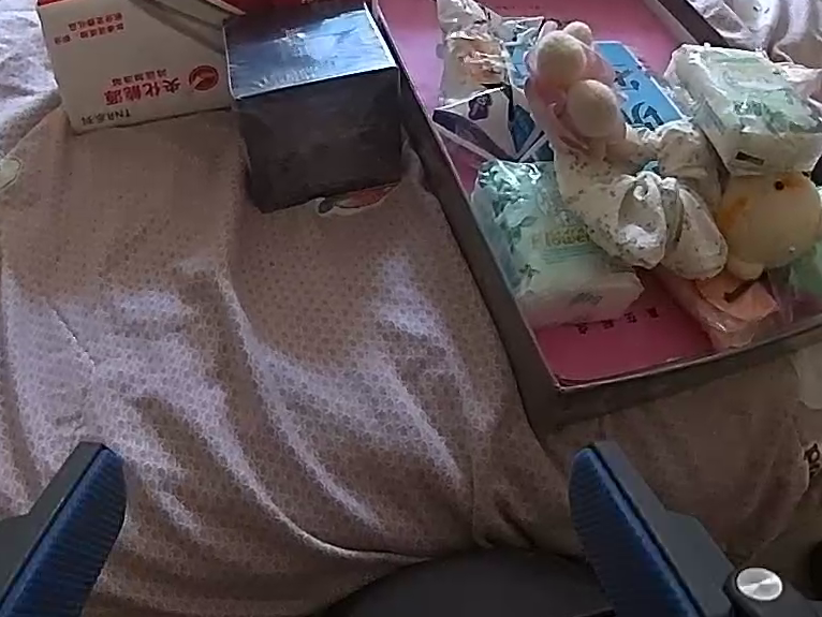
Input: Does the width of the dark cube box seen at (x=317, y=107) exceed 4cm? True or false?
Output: True.
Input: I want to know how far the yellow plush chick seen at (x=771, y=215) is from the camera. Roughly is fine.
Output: 24cm.
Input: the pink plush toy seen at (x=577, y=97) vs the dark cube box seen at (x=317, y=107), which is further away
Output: The dark cube box.
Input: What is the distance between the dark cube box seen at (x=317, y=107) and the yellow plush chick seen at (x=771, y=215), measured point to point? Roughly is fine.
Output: 20cm.
